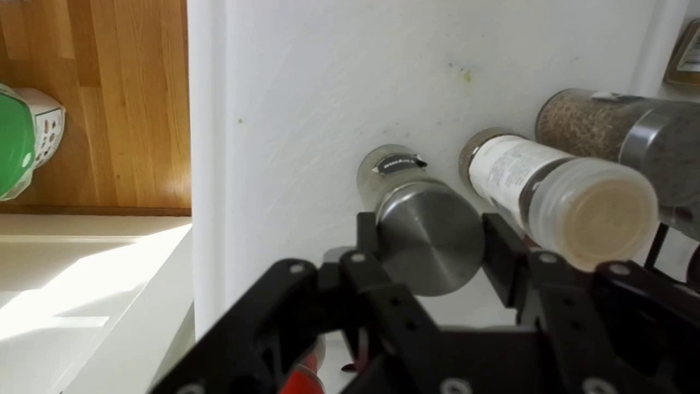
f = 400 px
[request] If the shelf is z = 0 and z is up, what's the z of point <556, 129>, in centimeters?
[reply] 2.1 cm
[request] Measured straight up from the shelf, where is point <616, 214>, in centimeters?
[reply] 10.4 cm
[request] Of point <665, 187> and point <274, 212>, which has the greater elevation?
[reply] point <665, 187>
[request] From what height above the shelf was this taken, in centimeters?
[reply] 24.2 cm
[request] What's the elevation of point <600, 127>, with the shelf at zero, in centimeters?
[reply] 5.4 cm
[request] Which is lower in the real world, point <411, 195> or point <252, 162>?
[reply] point <252, 162>
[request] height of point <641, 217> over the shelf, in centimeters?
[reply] 10.4 cm
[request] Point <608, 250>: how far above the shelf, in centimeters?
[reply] 10.4 cm
